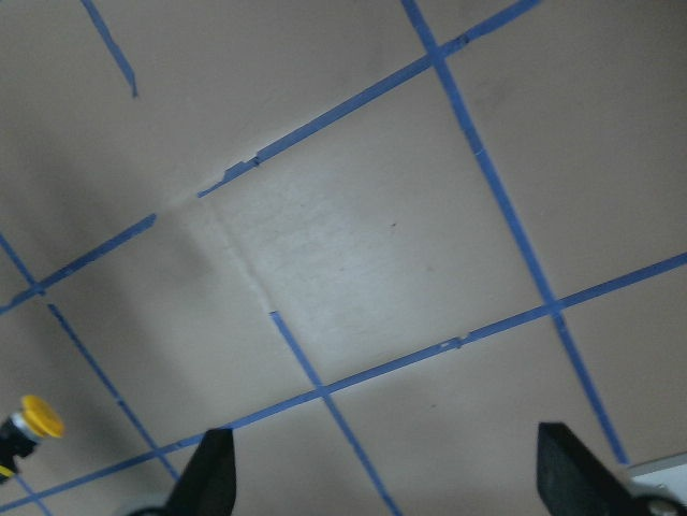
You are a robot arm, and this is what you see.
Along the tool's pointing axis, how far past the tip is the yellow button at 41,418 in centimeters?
The remaining forward travel before the fingers are even with the yellow button at 41,418 is 26.1 cm.
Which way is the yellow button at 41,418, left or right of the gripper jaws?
To reach the yellow button at 41,418, the hand has to go left.
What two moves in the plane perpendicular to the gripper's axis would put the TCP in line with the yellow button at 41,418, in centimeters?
The in-plane displacement from the gripper axis to the yellow button at 41,418 amounts to 27.8 cm to the left and 11.2 cm down.
